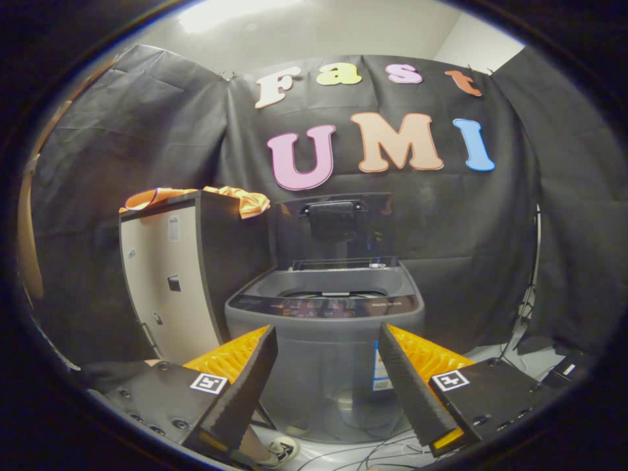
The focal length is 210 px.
Q: For my depth test, please say which of the washing machine at column 324, row 340 and pixel column 509, row 250 is the farther object.
A: Pixel column 509, row 250
Q: the depth at pixel column 501, row 224? Roughly is fine. Write numbers in words.
A: Sixty-four centimetres
Q: Give me the depth of pixel column 251, row 306. Roughly is fine. Write numbers in words.
A: Thirty-seven centimetres
Q: Find the distance between pixel column 352, row 401 and the camera. Roughly is fine. Write numbers in words.
A: Thirty centimetres
